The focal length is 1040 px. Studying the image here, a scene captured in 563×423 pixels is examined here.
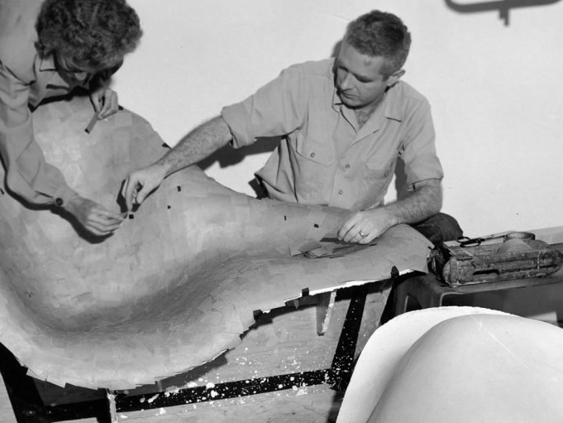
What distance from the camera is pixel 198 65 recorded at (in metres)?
3.99

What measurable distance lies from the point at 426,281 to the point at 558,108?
1080 mm

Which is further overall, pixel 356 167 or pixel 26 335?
pixel 356 167

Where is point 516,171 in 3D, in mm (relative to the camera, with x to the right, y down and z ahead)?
(914, -155, 4035)

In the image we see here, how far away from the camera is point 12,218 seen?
3.51 m

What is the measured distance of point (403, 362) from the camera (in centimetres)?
260

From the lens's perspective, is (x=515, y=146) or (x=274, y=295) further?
(x=515, y=146)

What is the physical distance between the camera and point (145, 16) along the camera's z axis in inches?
156

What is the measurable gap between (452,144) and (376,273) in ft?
3.26

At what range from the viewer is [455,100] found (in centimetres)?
394

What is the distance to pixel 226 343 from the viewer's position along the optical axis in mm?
3053

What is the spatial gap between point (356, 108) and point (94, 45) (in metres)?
0.91

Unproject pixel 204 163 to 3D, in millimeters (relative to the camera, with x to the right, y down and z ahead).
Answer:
(-295, -183, 4072)

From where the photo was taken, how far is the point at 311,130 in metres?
3.66

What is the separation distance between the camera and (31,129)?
11.2ft

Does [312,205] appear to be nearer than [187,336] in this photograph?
No

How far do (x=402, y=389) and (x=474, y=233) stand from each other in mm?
1764

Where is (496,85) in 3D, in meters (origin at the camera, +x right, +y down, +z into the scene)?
(0.81, -0.47, 3.93)

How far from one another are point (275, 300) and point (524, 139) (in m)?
1.40

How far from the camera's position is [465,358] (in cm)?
240

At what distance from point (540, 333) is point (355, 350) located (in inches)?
48.3
